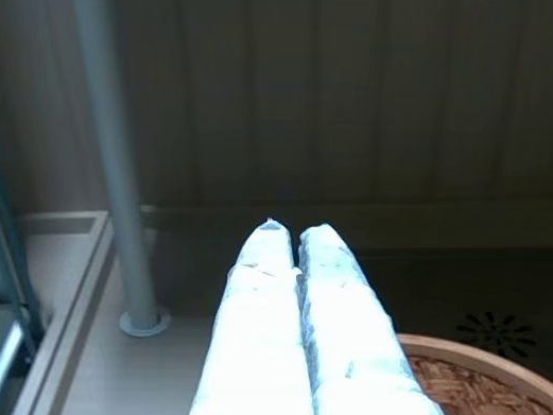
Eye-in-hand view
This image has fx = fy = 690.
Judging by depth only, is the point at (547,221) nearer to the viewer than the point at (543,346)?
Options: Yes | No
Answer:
No
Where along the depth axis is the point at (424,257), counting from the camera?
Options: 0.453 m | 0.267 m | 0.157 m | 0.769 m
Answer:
0.769 m
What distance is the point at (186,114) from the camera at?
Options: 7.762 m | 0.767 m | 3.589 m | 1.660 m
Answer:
0.767 m
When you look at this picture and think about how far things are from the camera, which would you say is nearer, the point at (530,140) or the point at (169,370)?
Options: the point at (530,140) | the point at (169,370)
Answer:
the point at (169,370)
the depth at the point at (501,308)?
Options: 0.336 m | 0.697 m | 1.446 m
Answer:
0.697 m
